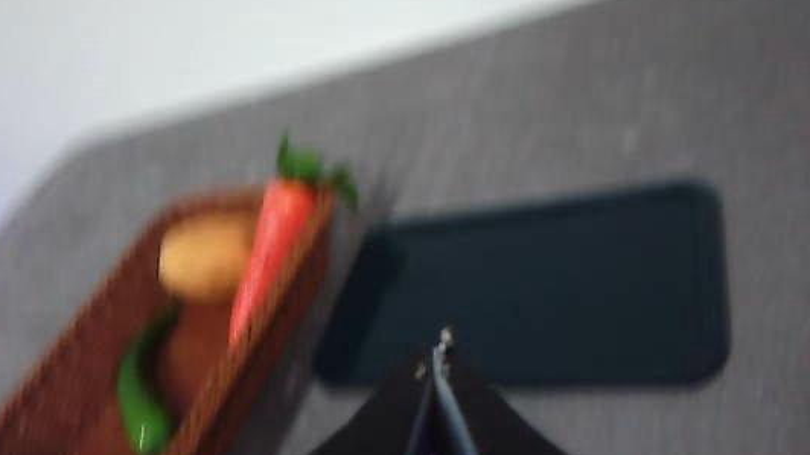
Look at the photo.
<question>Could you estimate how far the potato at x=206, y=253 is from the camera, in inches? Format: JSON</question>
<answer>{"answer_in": 20.5}</answer>
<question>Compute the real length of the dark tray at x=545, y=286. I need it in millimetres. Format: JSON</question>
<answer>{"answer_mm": 271}</answer>
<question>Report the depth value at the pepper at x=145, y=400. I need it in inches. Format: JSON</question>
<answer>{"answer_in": 19.0}</answer>
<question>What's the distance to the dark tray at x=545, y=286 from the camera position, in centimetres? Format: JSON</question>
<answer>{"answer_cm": 44.8}</answer>
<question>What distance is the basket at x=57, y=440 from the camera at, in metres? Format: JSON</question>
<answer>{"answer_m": 0.497}</answer>
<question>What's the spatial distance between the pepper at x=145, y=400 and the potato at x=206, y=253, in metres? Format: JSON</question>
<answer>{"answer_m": 0.113}</answer>
